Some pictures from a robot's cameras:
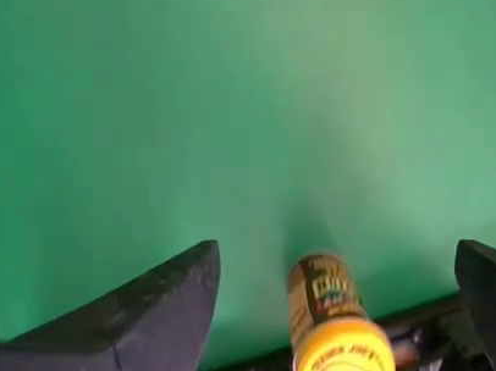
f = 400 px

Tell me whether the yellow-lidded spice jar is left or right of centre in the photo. right
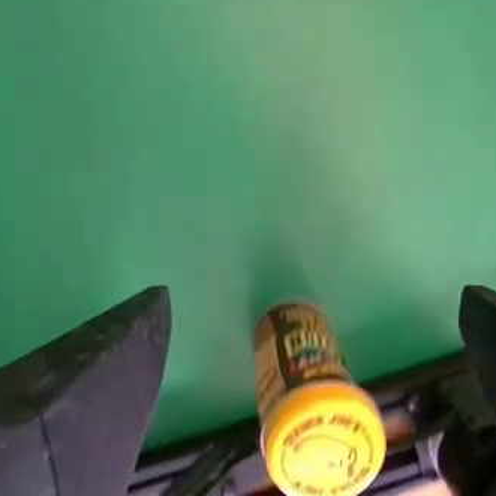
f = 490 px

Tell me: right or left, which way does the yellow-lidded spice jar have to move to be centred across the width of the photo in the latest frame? left
